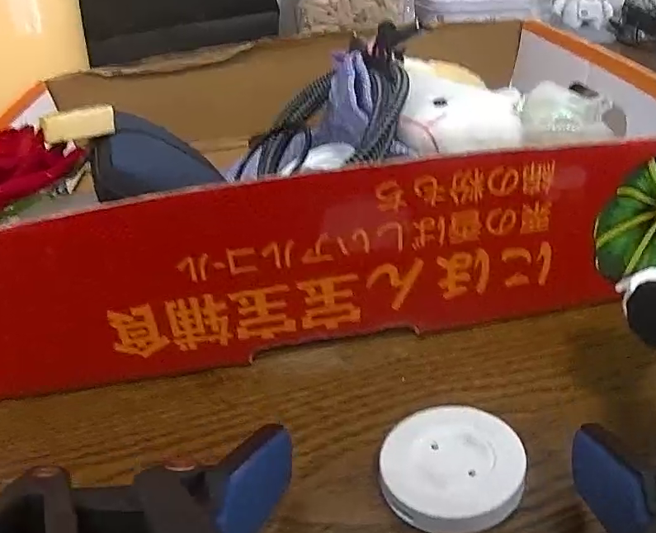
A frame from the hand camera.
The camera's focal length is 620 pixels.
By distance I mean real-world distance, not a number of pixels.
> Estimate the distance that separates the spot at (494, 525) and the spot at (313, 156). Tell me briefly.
17.4 cm or so.
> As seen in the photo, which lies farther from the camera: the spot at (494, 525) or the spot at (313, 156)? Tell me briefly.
The spot at (313, 156) lies farther out.
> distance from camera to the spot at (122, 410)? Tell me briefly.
20.4 cm, roughly.
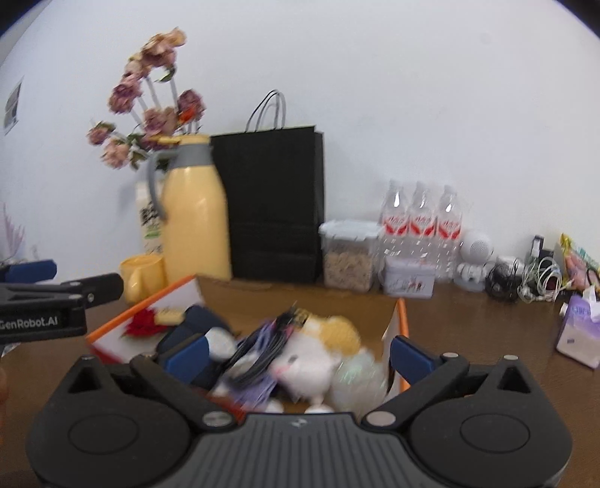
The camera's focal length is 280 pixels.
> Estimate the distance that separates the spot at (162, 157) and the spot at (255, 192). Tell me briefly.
21.6 cm or so.
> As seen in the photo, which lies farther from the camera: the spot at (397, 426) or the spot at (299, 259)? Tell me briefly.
The spot at (299, 259) lies farther out.
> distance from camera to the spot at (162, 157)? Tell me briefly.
41.7 cm, roughly.
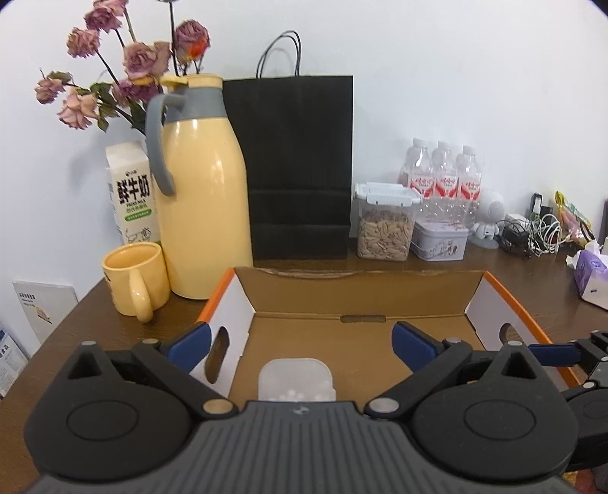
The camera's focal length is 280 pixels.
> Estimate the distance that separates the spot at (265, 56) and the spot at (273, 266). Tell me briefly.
41.8 cm or so.
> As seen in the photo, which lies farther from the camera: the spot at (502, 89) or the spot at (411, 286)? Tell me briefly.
The spot at (502, 89) lies farther out.
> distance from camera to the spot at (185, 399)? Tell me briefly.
6.1 cm, roughly.
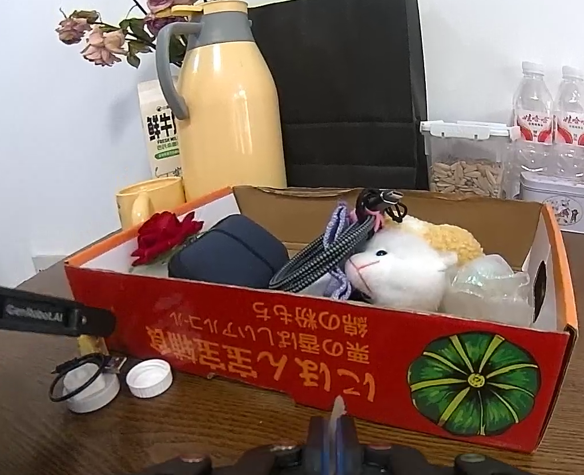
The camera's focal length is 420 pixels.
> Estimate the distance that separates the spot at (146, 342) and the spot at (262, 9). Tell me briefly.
54.0 cm or so.
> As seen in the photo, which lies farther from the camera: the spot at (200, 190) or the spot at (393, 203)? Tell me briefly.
The spot at (200, 190) lies farther out.
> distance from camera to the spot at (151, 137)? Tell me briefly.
64.2 cm, roughly.
